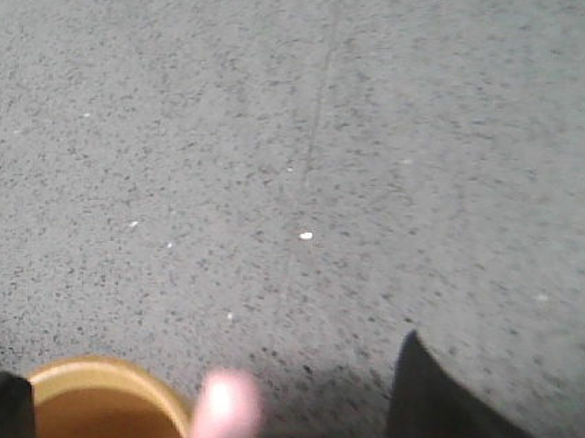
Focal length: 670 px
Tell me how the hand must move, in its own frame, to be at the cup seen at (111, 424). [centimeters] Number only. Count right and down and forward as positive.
(-3.2, 7.3, 9.6)

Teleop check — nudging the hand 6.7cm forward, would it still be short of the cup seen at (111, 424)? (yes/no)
Yes

